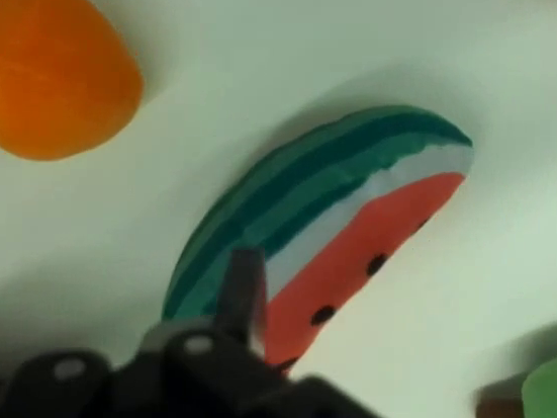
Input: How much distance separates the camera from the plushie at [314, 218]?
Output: 8.2 in
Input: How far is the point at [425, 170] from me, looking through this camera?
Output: 8.5 in
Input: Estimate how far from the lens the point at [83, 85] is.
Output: 8.6 in
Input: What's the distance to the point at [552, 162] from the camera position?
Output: 9.5 in
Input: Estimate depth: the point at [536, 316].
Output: 10.1 in
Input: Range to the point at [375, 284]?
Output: 10.3 in
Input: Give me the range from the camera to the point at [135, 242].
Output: 10.7 in
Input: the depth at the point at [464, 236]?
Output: 9.9 in
